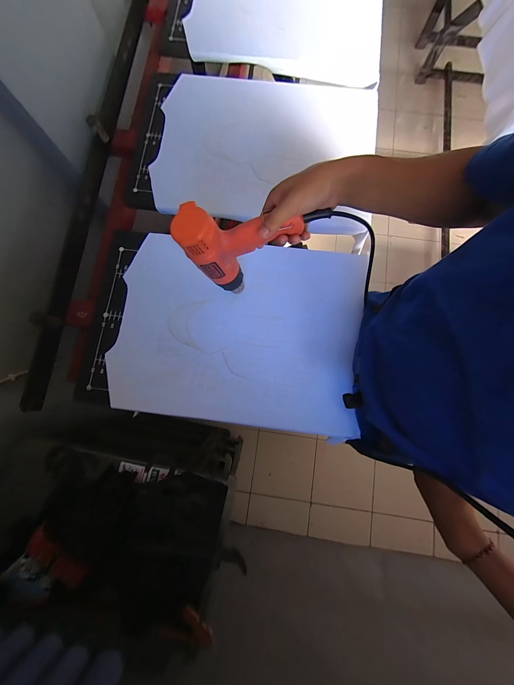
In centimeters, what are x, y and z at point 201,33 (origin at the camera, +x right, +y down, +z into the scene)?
(-17.8, -99.9, 81.6)

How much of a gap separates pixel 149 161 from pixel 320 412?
0.747 metres

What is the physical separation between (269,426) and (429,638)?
3.139 feet

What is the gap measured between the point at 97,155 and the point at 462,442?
90.5 centimetres

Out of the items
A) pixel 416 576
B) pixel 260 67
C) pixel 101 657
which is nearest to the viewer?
pixel 101 657

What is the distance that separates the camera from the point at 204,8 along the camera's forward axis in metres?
0.766

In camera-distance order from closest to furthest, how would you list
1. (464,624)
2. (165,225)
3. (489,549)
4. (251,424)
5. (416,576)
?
(489,549) → (251,424) → (165,225) → (464,624) → (416,576)

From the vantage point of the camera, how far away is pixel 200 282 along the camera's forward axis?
564 mm

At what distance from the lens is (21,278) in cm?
68.7

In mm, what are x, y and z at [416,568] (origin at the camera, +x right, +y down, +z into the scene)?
(715, 1014, 1131)

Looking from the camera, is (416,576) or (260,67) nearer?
(260,67)

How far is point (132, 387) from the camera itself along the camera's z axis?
1.761ft

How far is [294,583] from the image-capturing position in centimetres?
93.5

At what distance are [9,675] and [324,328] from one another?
586 millimetres

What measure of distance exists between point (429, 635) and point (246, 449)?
896mm

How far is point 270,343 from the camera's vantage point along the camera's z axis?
549 millimetres

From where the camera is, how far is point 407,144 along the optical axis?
1.991 metres

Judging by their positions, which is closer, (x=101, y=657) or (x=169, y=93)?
(x=101, y=657)

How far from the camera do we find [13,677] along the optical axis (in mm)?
219

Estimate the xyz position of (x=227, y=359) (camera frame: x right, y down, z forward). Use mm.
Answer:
(-63, 37, 541)

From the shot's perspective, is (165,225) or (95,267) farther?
(95,267)

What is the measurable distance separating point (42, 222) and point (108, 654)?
865 millimetres

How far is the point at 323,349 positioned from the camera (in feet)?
1.792
